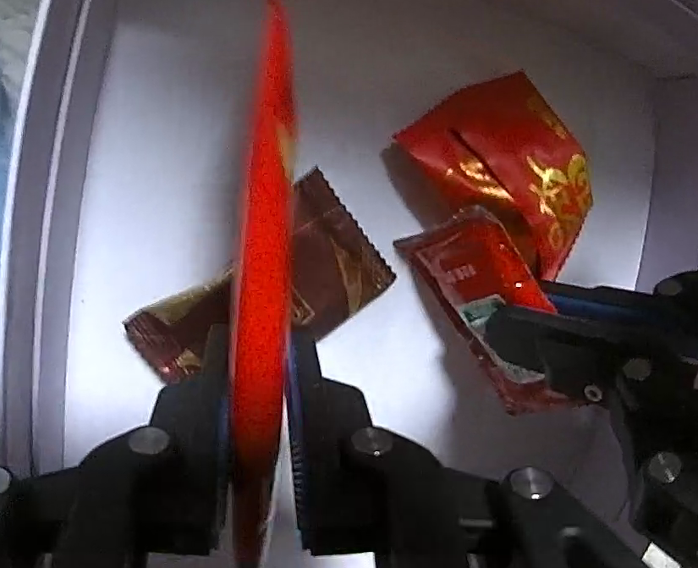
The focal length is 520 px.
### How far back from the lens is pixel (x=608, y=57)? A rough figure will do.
19 cm

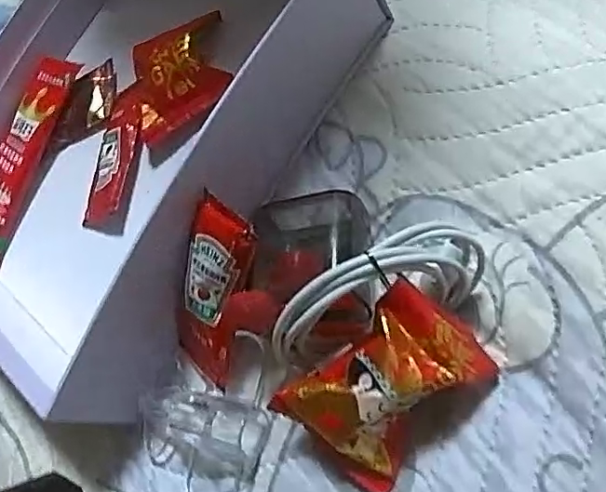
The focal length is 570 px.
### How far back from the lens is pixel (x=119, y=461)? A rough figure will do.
23 cm

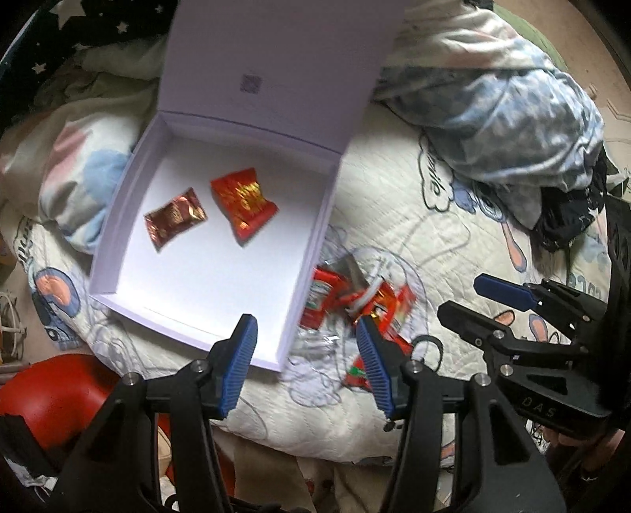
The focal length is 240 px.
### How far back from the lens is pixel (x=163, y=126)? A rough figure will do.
23 cm

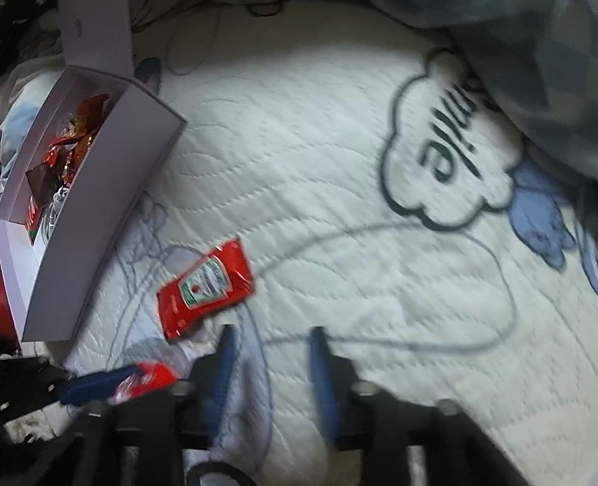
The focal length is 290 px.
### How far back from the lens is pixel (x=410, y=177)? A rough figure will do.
15 cm

